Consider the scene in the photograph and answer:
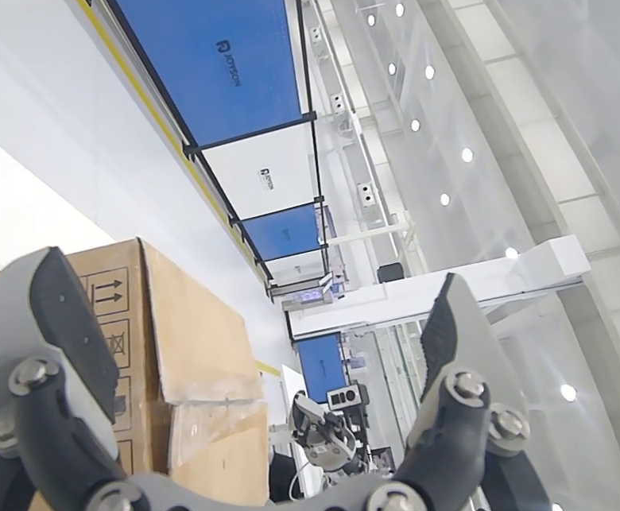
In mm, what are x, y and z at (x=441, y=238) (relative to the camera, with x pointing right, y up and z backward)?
(3102, 413, -9510)

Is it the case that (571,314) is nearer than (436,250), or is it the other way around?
(571,314)

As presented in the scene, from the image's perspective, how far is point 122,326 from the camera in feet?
0.790

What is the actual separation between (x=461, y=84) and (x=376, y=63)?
208.3 cm

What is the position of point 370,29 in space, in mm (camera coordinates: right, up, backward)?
(1510, 5670, -9669)

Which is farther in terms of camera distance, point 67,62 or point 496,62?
point 496,62

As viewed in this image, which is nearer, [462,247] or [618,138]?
[618,138]

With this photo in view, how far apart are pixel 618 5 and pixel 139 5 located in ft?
23.891

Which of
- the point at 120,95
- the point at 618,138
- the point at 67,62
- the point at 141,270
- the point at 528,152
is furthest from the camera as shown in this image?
the point at 528,152

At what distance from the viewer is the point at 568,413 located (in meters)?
7.633

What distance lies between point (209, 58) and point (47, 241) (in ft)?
8.123

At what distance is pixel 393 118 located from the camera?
9915 millimetres

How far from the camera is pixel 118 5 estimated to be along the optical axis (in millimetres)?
1991

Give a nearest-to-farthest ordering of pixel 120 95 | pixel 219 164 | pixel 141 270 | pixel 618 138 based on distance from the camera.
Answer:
1. pixel 141 270
2. pixel 120 95
3. pixel 219 164
4. pixel 618 138

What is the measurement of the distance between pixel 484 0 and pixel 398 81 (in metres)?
2.370

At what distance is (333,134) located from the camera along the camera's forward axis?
8980mm

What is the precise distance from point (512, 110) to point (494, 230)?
8.311 ft

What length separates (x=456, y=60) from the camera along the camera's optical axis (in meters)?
9.183

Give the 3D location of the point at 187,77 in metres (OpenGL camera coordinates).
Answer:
(-0.842, 1.246, -2.544)

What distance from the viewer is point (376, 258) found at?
9097 mm

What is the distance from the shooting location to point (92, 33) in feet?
6.158

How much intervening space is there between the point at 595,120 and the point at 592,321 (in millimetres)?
3596

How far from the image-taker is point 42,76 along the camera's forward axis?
137.4cm
